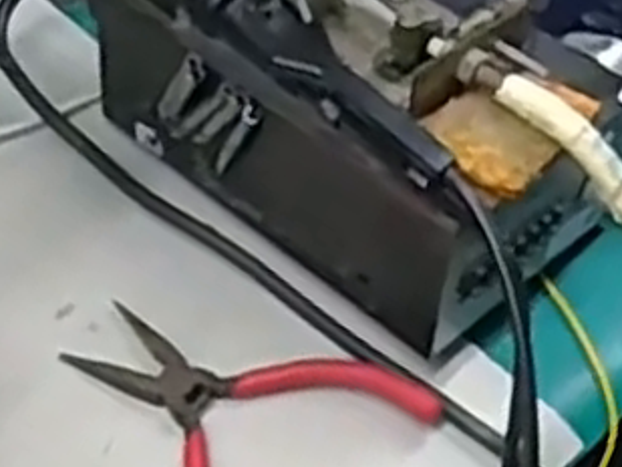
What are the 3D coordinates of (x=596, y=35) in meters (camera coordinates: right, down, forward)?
(0.111, -0.077, 0.517)

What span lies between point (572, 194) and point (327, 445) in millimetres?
128

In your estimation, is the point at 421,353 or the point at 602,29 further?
the point at 602,29

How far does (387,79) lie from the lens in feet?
1.567

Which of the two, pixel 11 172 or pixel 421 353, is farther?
pixel 11 172

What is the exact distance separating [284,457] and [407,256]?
79 mm

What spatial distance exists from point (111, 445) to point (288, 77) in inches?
5.41

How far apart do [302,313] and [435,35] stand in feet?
0.366

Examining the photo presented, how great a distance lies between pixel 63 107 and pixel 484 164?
191 millimetres

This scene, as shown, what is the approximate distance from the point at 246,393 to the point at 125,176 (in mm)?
113

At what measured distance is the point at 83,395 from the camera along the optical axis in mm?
467

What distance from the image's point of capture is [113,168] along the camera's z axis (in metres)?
0.535

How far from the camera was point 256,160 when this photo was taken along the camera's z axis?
1.592 ft

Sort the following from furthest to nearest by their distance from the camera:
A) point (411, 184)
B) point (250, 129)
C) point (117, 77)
point (117, 77), point (250, 129), point (411, 184)

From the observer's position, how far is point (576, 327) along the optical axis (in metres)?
0.500

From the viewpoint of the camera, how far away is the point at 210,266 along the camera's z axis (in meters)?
0.507

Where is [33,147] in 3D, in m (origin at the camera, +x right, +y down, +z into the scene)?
(-0.109, -0.034, 0.535)

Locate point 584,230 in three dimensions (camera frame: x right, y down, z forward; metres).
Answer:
(0.105, -0.001, 0.515)

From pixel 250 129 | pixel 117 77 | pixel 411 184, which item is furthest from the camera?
pixel 117 77

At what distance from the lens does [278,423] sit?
46.0 cm

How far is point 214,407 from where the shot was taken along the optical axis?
463 millimetres

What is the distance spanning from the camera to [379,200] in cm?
44.7

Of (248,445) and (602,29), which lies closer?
(248,445)
